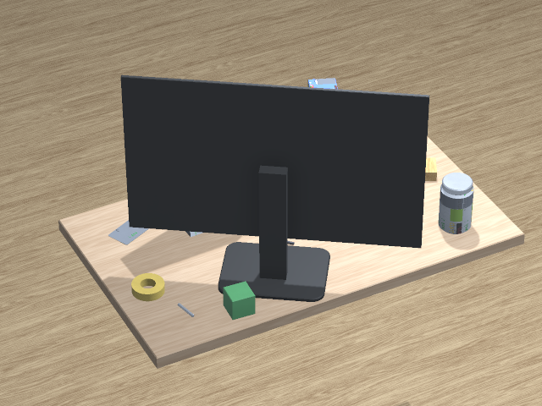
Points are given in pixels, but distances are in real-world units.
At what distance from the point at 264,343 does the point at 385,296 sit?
0.380 m

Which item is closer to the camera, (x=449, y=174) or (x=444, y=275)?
(x=449, y=174)

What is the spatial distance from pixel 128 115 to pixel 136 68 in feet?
7.889

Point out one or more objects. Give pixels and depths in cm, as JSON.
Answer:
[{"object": "block", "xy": [239, 300], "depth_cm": 409.9}, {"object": "monitor", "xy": [275, 172], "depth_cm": 405.3}]

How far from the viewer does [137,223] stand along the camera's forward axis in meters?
4.200

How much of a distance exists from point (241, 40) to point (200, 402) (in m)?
1.698

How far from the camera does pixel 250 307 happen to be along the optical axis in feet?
13.524

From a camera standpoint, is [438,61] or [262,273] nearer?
[262,273]

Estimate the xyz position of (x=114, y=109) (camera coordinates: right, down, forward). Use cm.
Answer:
(-47.7, -28.6, 624.7)

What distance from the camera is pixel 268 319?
412.6 centimetres

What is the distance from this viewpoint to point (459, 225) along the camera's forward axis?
4.323 metres

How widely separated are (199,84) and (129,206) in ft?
1.143

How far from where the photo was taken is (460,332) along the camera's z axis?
5418 millimetres

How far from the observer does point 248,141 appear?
159.06 inches

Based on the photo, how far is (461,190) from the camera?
427.1 cm

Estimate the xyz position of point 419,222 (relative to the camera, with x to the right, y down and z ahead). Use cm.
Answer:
(29.9, 4.0, 411.2)

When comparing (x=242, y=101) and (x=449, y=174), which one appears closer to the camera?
(x=242, y=101)

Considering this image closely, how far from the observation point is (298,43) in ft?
21.449
